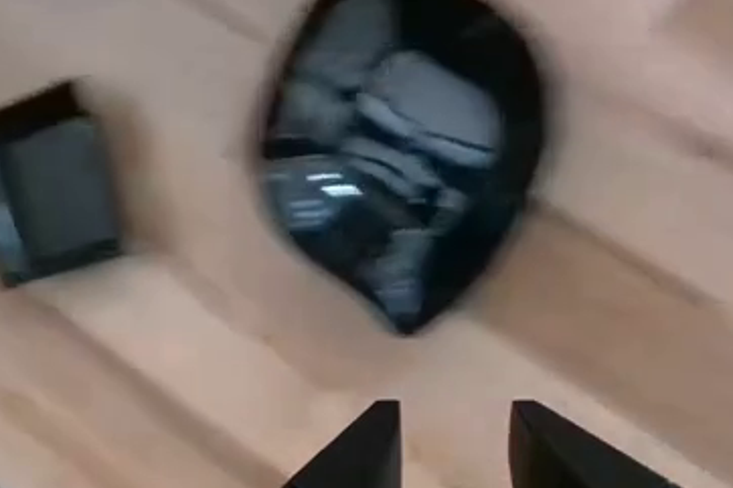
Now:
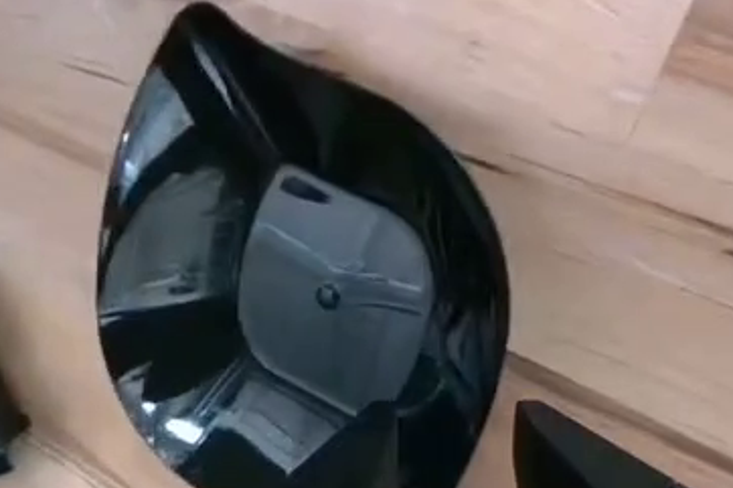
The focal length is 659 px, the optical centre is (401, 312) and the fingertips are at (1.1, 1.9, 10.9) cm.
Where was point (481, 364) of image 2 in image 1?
[507, 201]
